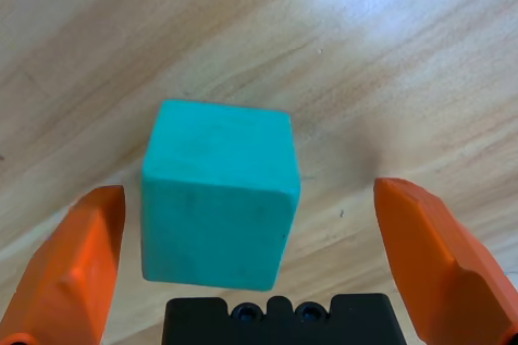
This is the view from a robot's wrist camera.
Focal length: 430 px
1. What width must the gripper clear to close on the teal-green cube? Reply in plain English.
Close to 3.9 cm.
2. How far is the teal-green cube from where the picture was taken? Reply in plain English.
Around 10.8 cm.
